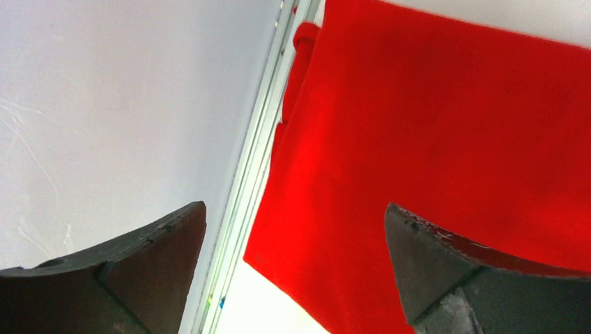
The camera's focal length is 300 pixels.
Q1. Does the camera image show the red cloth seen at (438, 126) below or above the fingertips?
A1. above

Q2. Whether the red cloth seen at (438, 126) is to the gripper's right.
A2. yes

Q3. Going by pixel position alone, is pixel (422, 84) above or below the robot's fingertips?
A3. above

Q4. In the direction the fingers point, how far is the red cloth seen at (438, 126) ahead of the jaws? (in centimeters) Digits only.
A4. 5.4

